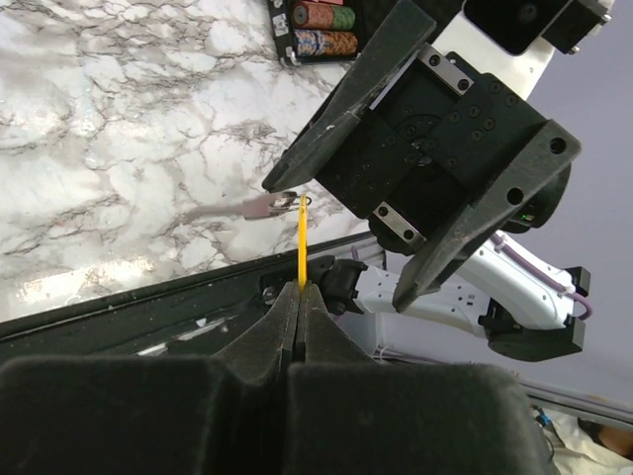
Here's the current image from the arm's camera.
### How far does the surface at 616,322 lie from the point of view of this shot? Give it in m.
0.672 m

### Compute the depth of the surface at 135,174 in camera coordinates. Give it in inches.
18.6 in

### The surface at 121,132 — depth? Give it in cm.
45.4 cm

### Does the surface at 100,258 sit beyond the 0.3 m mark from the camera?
Yes

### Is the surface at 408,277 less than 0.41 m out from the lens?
Yes

